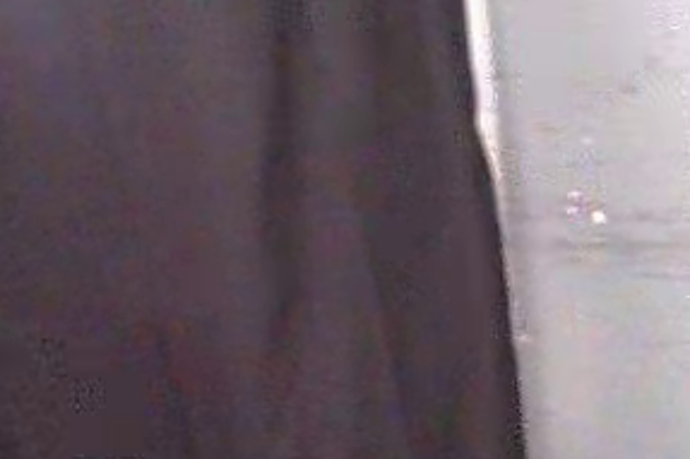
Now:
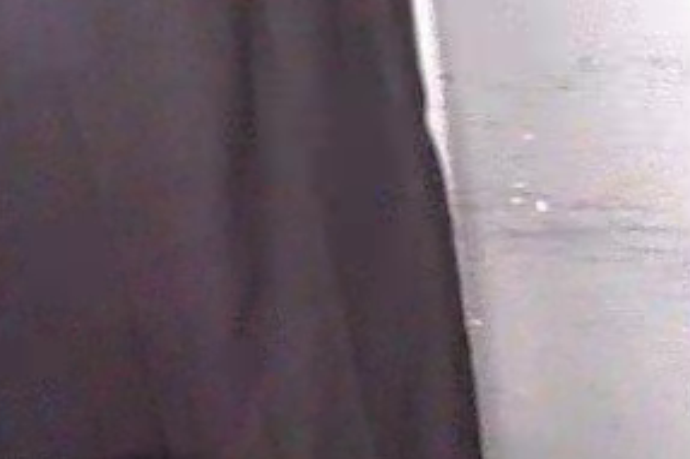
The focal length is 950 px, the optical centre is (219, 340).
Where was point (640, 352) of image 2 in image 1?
out of view
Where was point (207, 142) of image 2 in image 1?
[243, 143]
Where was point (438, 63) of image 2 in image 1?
[491, 61]
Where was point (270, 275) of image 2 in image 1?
[306, 282]
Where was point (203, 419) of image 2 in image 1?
[232, 431]
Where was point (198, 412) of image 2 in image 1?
[227, 423]
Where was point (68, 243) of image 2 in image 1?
[95, 246]
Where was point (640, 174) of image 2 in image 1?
out of view
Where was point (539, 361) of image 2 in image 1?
[590, 381]
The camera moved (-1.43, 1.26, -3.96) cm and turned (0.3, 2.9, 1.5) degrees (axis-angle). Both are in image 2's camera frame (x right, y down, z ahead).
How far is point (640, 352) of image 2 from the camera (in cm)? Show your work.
In image 1: out of view, so can't triangulate
Depth by eye ≈ 78.0 cm
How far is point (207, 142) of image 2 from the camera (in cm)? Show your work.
In image 1: (243, 143)
Lens distortion: small
With the camera's turn undone = (243, 143) rotated by (-0.3, -2.9, -1.5) degrees = (190, 148)
Shift in x = 190 − 207 = -17 px
Pixels from centre = 190 − 219 = -29 px
Depth = (focal length × move right − pixels from centre × move ahead) ÷ shift = (950 × (-1.43) − (-29) × (-3.96)) ÷ (-17) = (-1358.5 − 114.84) ÷ (-17) = -1473.34 ÷ (-17) = 86.7 cm
